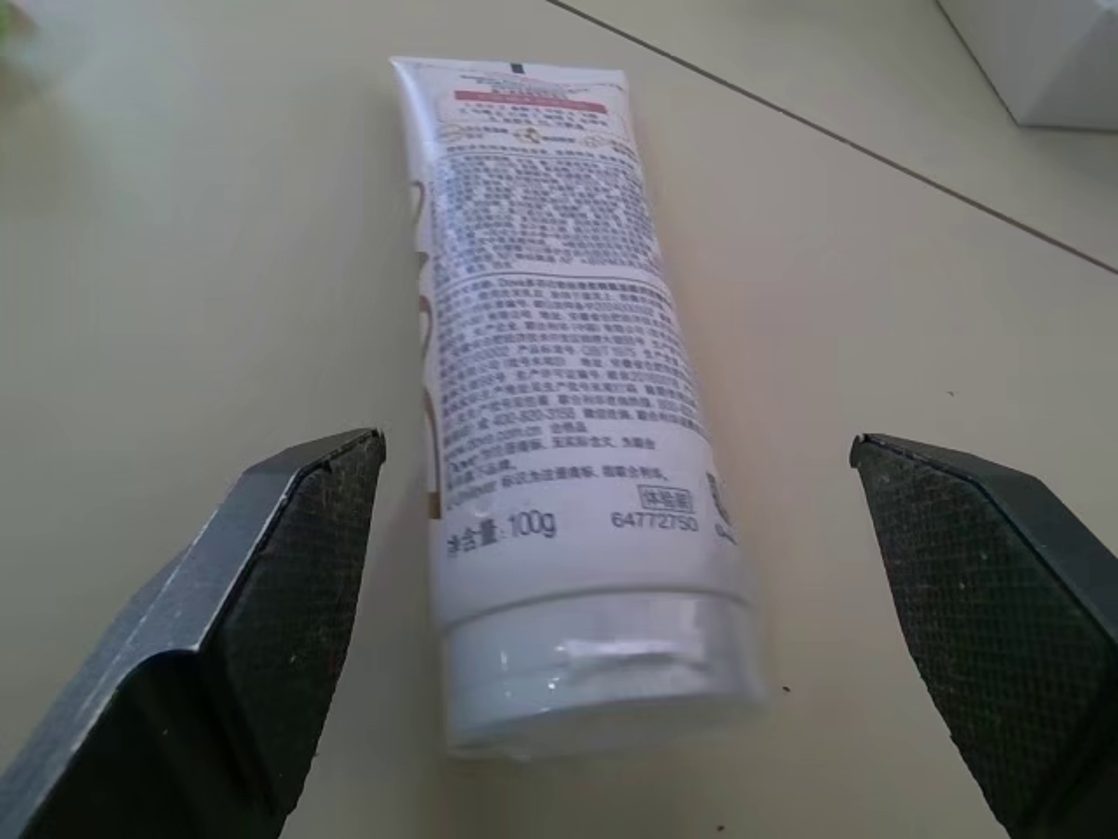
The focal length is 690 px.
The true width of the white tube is 4.3 centimetres.
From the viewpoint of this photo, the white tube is 10.0 centimetres away.
